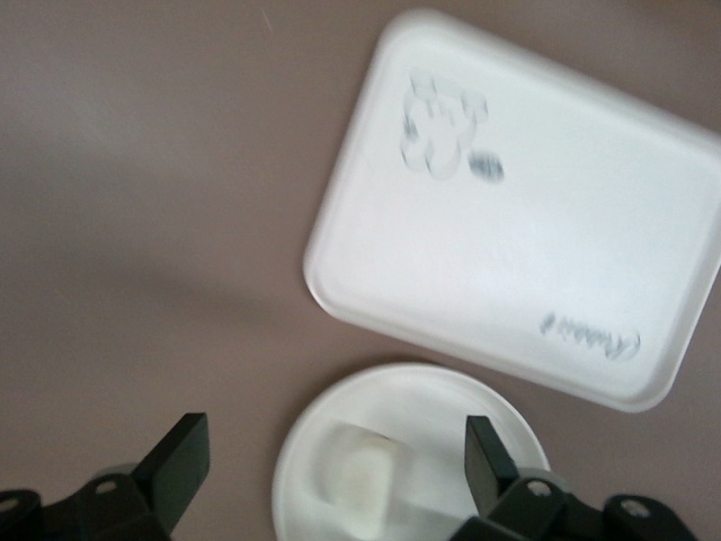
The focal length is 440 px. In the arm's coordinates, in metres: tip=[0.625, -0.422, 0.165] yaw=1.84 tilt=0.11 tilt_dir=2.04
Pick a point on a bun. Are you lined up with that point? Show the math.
Bun: pixel (363, 479)
Spot straight below the gripper: (327, 345)
Offset right in the image ≈ 0.024 m
Offset up in the image ≈ -0.103 m
Image right, in the arm's axes = (cos(yaw), sin(yaw)) = (cos(1.84), sin(1.84)) = (-0.266, 0.964)
Image up, in the arm's axes = (-sin(yaw), cos(yaw)) = (-0.964, -0.266)
Move = offset right × image right + offset up × image up = 0.024 × (-0.266, 0.964) + (-0.103) × (-0.964, -0.266) = (0.093, 0.051) m
Goal = tip + move = (0.625, -0.422) + (0.093, 0.051) = (0.718, -0.371) m
Length of the move = √(0.093² + 0.051²) = 0.106 m
Lined up (within 0.02 m)? 0.106 ≥ 0.02, so no
